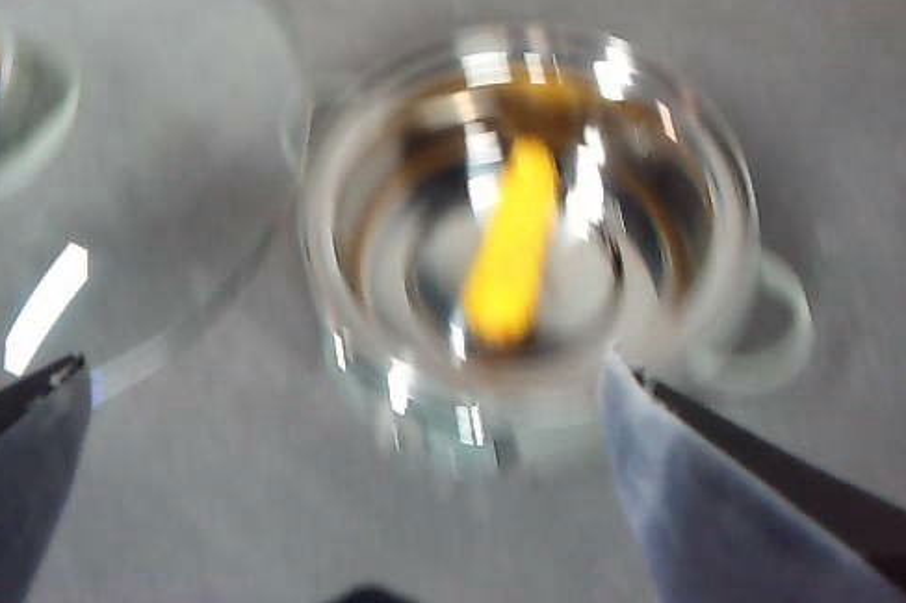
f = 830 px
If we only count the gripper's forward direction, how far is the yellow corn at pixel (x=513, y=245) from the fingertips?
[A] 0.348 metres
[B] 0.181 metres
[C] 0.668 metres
[A]

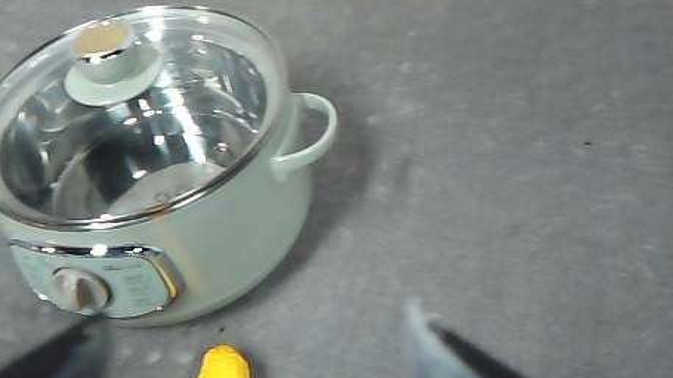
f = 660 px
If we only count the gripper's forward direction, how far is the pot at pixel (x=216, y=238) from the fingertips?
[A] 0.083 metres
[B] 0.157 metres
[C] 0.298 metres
[C]

